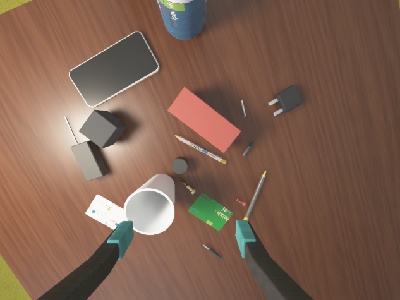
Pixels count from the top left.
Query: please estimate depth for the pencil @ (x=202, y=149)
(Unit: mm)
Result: Around 347 mm
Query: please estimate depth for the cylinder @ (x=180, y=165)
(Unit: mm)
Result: Around 335 mm
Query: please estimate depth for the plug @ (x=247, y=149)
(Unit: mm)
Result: Around 349 mm
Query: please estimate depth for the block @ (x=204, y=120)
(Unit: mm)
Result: Around 279 mm
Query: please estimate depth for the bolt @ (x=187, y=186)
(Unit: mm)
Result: Around 360 mm
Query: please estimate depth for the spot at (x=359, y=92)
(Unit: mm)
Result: Around 345 mm
